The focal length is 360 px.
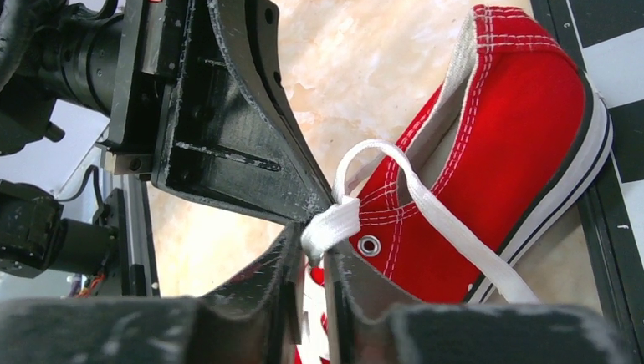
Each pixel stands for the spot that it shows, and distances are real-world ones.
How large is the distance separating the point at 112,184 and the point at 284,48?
36.8 cm

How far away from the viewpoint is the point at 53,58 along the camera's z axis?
18.2 centimetres

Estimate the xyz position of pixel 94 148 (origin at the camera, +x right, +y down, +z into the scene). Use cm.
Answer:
(-43.0, -6.4, 67.8)

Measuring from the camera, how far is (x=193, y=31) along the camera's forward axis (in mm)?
153

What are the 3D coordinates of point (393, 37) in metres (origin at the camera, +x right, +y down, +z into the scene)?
(0.057, -0.116, 0.289)

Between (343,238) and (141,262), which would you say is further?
(141,262)

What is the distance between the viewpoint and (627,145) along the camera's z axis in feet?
0.495

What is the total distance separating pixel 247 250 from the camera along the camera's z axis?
0.313m

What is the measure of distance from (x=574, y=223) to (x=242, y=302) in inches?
6.64

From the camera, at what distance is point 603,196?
0.496ft

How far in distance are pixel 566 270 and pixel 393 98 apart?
157 millimetres

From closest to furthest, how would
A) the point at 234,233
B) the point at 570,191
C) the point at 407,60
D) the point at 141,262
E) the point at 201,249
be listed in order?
the point at 570,191 → the point at 407,60 → the point at 234,233 → the point at 201,249 → the point at 141,262

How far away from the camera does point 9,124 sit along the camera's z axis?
0.650ft

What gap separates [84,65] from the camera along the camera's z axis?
17.4 cm

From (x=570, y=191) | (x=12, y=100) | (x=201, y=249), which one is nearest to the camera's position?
(x=570, y=191)

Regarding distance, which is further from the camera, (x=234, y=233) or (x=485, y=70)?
(x=234, y=233)

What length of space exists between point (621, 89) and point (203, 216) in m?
0.342

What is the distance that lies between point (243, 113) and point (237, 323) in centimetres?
13.3

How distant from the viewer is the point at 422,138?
15.5 centimetres

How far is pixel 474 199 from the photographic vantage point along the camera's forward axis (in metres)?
0.147

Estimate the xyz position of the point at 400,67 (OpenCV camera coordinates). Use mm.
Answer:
(59, -87, 274)

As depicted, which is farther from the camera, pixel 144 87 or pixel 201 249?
pixel 201 249

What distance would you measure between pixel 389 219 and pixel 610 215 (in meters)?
0.091
